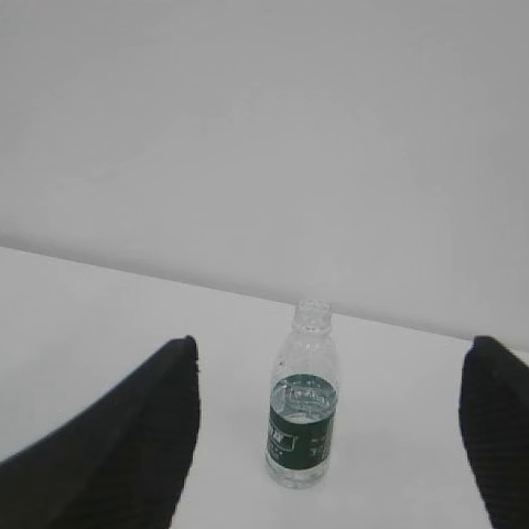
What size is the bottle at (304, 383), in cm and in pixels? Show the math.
Real size ≈ 16.0 cm
Opposite edges: (298, 487), (310, 300)
Apparent size = √((310 − 298)² + (487 − 300)²) = 187 px
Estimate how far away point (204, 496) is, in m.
0.45
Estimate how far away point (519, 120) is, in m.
0.57
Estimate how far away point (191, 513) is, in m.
0.44
